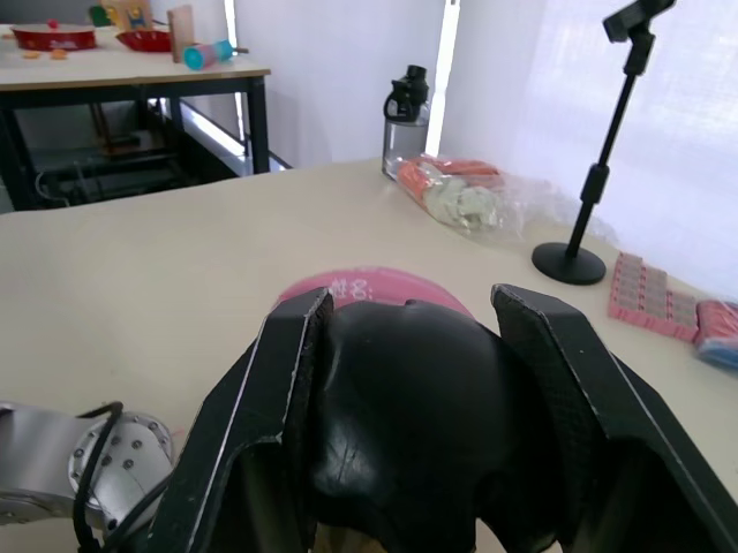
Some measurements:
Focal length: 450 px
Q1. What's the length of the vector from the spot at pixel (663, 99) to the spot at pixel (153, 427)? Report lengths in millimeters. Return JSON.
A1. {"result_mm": 706}

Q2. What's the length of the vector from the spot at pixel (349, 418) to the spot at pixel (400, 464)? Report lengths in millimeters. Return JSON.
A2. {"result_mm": 9}

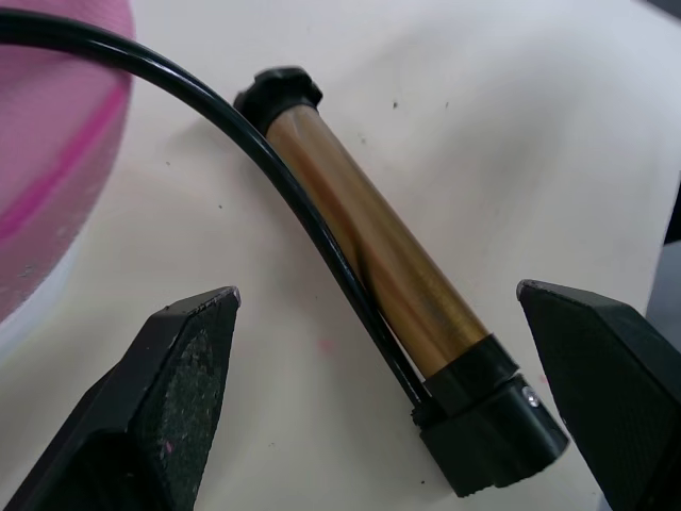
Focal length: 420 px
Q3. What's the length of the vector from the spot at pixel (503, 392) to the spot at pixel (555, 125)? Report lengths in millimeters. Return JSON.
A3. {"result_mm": 224}

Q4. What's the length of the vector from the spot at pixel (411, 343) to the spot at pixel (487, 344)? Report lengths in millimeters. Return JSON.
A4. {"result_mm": 25}

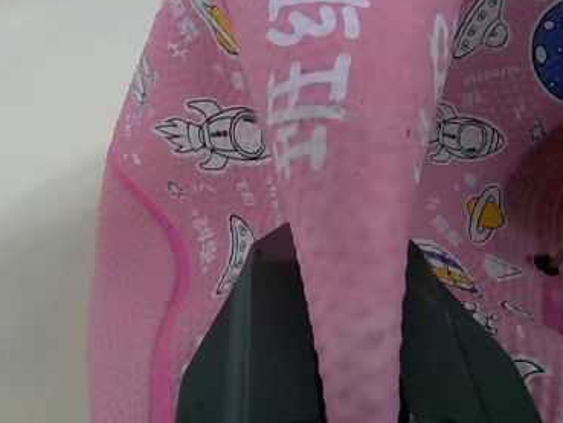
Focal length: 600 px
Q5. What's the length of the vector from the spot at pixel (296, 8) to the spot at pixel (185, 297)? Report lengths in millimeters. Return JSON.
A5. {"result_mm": 72}

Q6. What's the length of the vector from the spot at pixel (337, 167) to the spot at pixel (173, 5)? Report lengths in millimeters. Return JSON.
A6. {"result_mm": 78}

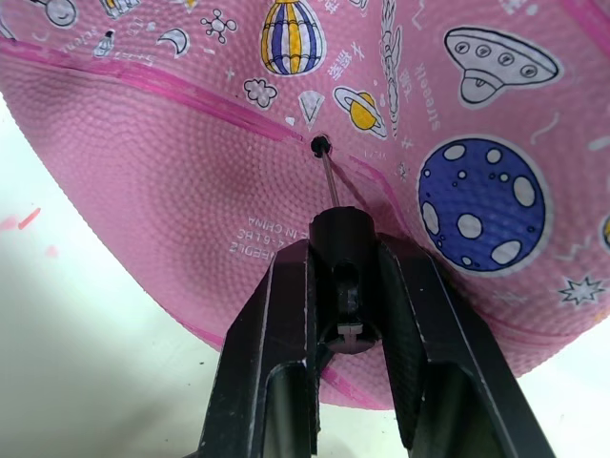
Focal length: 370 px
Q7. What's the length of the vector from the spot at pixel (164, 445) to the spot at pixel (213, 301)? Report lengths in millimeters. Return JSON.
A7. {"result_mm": 109}

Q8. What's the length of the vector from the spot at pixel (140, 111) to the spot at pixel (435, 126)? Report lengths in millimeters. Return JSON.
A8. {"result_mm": 71}

